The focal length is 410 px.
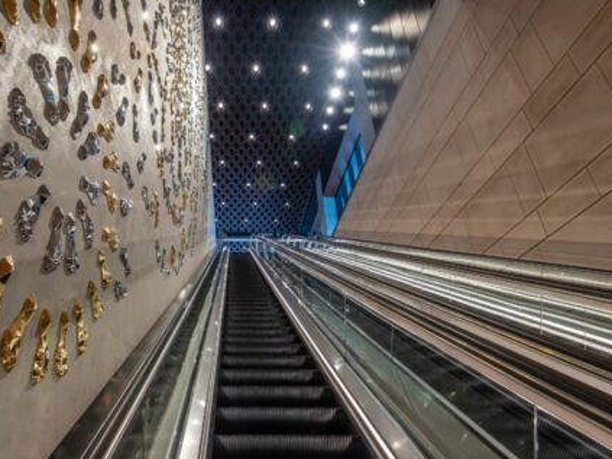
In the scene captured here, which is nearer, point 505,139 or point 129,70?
point 129,70

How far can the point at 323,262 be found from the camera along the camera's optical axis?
5938 millimetres

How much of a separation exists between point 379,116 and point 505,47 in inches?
193

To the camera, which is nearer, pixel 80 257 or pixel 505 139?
pixel 80 257

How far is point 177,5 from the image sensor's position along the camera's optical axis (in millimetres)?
4135

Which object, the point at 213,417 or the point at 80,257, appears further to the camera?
the point at 213,417

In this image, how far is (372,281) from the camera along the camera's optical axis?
4.08m

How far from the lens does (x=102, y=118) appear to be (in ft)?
6.24

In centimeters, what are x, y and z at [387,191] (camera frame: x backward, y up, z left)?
(-978, 86, -179)

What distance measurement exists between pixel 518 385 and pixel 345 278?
2721mm

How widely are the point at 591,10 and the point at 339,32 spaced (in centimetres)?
879

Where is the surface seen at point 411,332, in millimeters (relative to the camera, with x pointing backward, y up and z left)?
(-2374, -563, -563)

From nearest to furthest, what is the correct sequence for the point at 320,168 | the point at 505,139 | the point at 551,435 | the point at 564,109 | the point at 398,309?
the point at 551,435
the point at 398,309
the point at 564,109
the point at 505,139
the point at 320,168

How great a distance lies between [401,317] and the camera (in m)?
2.70

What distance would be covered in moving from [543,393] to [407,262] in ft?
11.8

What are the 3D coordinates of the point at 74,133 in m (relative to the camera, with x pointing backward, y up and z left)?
(-1.57, 0.39, 0.95)

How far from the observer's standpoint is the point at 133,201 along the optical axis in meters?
2.48

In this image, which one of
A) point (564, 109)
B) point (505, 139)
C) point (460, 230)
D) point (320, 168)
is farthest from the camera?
point (320, 168)

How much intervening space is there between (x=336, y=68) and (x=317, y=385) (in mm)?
12120

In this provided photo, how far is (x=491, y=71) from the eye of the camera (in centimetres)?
567

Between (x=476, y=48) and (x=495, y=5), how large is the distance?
0.57m

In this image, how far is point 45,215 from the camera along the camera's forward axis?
132cm

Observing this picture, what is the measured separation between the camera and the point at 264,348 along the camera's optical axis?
3.92m
